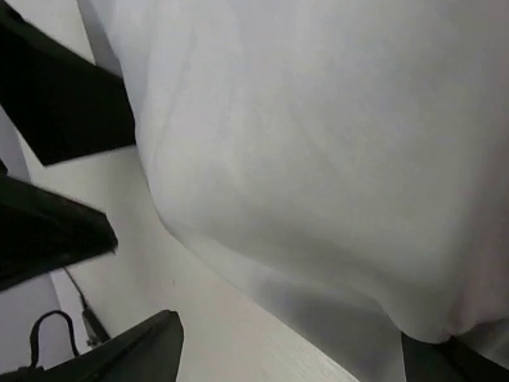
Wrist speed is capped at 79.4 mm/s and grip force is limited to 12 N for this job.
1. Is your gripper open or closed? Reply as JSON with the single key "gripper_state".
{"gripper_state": "open"}
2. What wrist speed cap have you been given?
My wrist speed is capped at 79.4 mm/s.
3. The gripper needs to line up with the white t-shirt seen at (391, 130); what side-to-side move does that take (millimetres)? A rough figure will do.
21 mm to the right
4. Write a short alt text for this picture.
Close view of pale fabric on a light surface, with dark gripper parts at the edges and a black cable in the corner.
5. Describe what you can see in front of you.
A large piece of pale, whitish fabric fills much of the view, lying over a light-coloured flat surface. Dark, angular parts stick in from the left and bottom edges. A thin black cable curls near the lower left corner.
